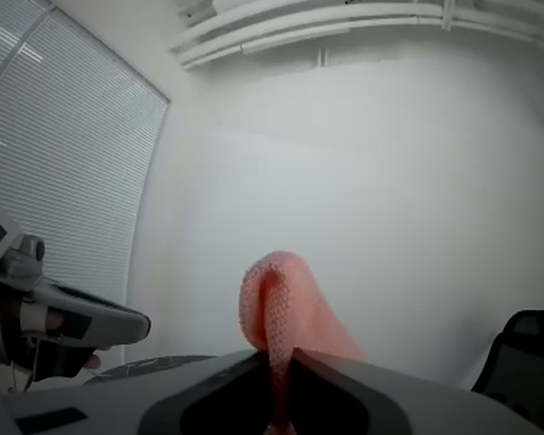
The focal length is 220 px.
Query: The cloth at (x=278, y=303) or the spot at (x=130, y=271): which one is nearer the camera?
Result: the cloth at (x=278, y=303)
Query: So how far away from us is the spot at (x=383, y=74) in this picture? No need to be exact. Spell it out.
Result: one thousand two hundred fifty-three millimetres
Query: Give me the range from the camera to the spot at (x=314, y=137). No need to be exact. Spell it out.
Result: one thousand three hundred sixteen millimetres
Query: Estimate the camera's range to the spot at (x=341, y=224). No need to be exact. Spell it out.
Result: one thousand one hundred six millimetres
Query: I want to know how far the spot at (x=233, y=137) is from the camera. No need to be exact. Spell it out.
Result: one thousand five hundred eighty-four millimetres
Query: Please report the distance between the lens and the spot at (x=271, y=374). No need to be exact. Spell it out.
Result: eighty-five millimetres
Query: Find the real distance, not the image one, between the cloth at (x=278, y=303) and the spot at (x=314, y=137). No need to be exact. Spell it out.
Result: one thousand three hundred sixty-five millimetres
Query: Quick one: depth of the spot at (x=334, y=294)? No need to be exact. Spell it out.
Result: one thousand twenty-four millimetres
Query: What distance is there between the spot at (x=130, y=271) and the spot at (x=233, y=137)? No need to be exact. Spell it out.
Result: one thousand one hundred ninety-one millimetres
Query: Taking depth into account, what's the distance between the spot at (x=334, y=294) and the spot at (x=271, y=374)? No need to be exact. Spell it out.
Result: one thousand forty-two millimetres
